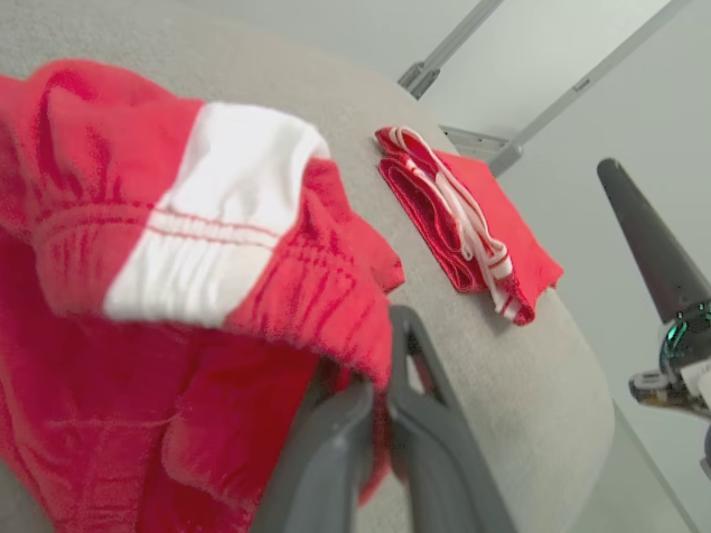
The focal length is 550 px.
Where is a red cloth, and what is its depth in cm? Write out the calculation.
Pixel: (492, 256)
Opposite edges: (398, 127), (534, 314)
Size in pixels = sqrt((534 - 398)**2 + (314 - 127)**2) = 231 px
Actual size ~ 19.7 cm
Distance from the camera = focal length * actual size / size in pixels = 550 * 19.7 / 231 = 46.9 cm
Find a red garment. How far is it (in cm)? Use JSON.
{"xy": [143, 413], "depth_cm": 12.4}
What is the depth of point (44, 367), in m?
0.134
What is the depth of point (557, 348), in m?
0.505
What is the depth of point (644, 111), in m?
1.170
